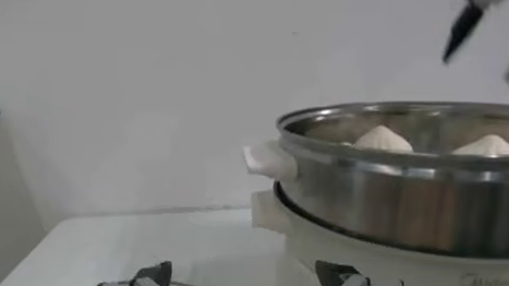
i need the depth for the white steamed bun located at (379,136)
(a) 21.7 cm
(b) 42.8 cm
(b)
